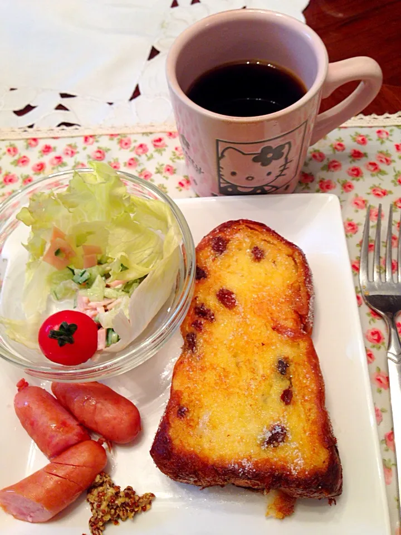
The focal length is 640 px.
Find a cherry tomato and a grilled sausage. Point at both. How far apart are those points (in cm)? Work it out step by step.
Cherry tomato: pixel (68, 337), depth ≈ 29.6 cm
Grilled sausage: pixel (100, 409), depth ≈ 30.4 cm
Offset across the image ≈ 3.7 cm
Depth offset = 30.4 - 29.6 = 0.8 cm
Distance = sqrt(offset across the image^2 + depth offset^2) = sqrt(3.7^2 + 0.8^2) = 3.8 cm
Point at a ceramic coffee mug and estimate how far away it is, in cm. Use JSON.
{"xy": [272, 133], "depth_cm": 30.4}
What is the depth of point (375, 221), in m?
0.367
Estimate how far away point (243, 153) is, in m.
0.315
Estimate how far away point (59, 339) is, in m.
0.294
